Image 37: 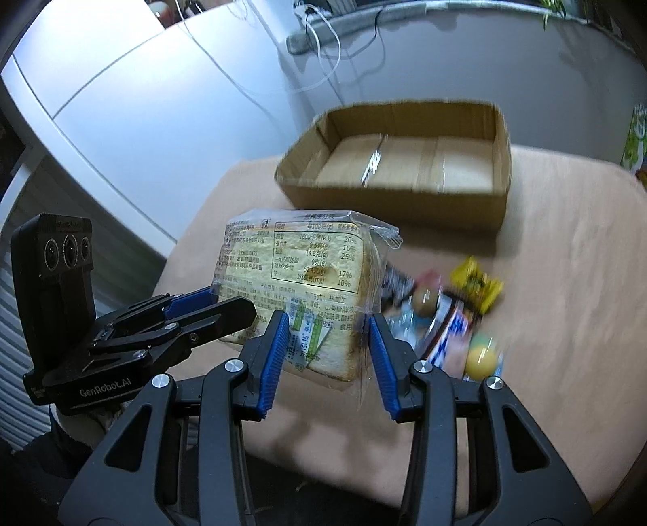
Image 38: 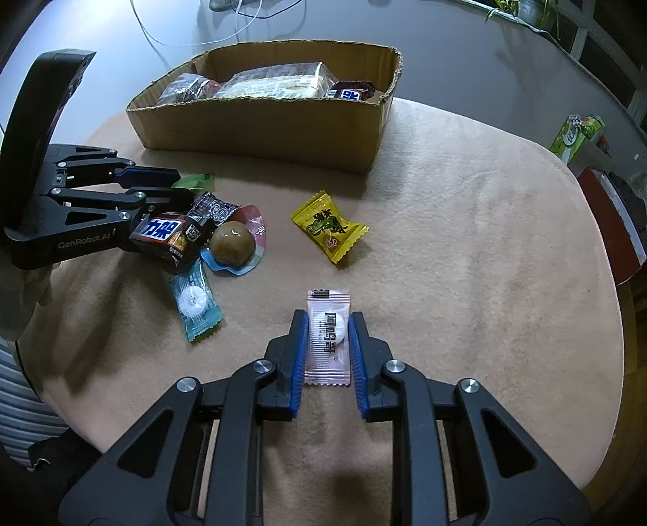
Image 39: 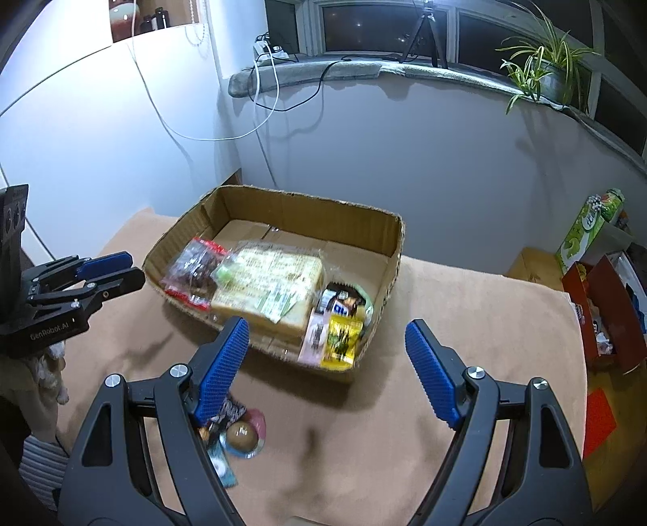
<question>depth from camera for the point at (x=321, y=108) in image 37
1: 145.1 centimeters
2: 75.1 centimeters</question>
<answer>2</answer>
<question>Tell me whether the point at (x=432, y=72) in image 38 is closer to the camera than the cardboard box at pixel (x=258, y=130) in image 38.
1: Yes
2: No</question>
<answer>2</answer>
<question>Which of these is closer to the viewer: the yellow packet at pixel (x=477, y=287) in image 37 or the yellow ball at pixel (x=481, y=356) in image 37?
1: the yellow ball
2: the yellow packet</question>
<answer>1</answer>
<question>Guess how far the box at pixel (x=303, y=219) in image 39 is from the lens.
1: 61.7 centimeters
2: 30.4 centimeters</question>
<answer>2</answer>
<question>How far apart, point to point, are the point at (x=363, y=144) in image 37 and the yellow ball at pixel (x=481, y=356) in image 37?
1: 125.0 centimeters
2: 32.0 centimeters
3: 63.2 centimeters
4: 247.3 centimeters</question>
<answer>2</answer>
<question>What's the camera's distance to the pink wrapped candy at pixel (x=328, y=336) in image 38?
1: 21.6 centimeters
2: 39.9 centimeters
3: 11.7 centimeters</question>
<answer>3</answer>
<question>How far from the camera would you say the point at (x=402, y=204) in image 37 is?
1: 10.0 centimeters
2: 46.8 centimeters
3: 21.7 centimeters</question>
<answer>3</answer>
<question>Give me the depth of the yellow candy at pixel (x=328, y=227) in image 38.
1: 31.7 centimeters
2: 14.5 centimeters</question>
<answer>2</answer>
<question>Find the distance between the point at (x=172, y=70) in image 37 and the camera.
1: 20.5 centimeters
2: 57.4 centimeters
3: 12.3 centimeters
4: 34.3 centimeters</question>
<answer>4</answer>
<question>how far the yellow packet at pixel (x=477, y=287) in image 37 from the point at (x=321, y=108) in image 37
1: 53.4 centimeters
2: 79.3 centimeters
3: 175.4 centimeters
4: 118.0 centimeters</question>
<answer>2</answer>
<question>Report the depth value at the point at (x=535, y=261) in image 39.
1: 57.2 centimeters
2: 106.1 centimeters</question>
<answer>1</answer>
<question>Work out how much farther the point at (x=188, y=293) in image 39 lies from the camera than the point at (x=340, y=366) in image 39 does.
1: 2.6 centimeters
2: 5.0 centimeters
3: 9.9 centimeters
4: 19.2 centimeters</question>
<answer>2</answer>
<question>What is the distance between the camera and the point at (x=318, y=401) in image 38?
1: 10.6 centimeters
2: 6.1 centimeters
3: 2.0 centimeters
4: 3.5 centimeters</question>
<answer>1</answer>
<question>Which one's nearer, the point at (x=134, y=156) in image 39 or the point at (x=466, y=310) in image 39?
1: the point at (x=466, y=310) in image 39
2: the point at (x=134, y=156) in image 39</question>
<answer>1</answer>
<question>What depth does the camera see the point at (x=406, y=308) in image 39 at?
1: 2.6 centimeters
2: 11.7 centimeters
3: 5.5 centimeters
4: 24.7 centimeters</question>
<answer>4</answer>
